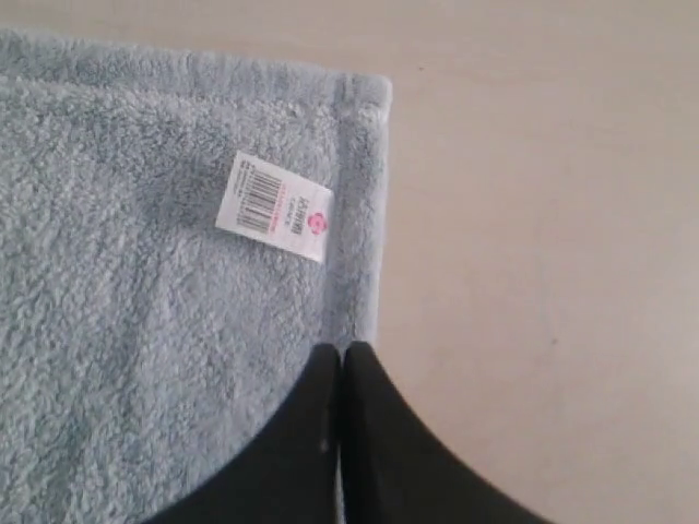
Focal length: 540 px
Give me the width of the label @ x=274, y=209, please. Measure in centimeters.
roughly 3.1 cm

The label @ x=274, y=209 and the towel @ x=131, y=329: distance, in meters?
Around 0.068 m.

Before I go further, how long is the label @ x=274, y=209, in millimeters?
Roughly 43 mm at its longest.

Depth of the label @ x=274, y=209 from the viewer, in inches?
Somewhere near 8.3 in.

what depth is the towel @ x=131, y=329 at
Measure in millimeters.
It's 195 mm away.

